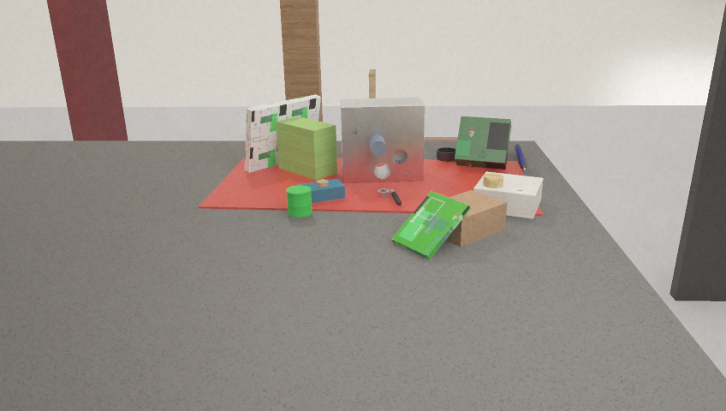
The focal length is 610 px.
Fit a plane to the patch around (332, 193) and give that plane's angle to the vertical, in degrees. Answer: 0
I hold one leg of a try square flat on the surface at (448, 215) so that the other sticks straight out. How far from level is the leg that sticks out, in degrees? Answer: 55
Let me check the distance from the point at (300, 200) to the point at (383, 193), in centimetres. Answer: 13.4
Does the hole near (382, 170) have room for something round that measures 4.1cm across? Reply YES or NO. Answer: NO.
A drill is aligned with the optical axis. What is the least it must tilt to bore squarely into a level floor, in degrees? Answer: 69
